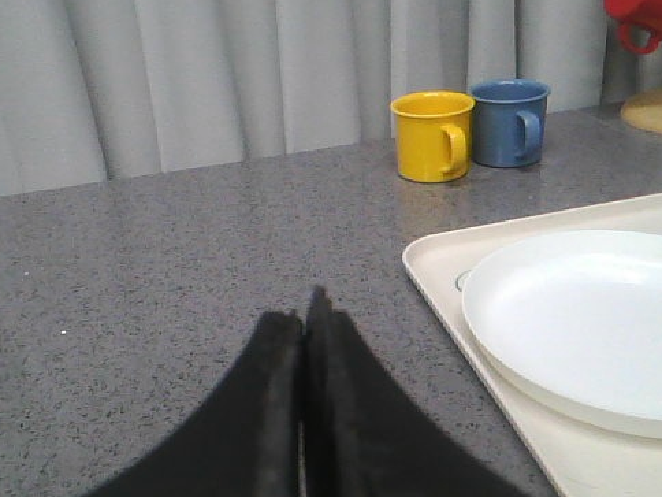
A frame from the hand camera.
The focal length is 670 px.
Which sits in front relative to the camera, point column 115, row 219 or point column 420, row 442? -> point column 420, row 442
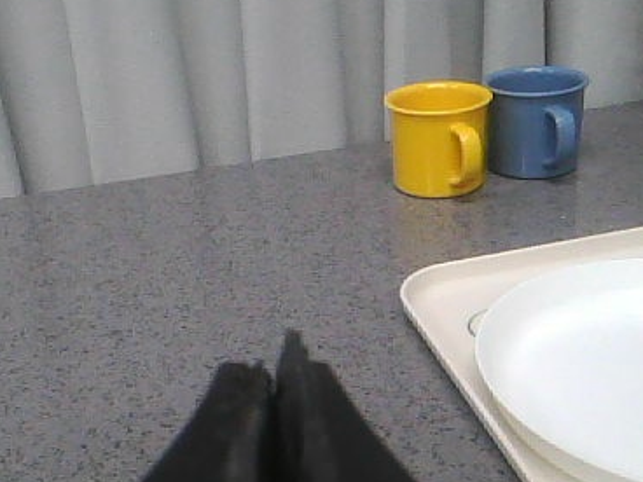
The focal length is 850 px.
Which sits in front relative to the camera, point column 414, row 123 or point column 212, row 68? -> point column 414, row 123
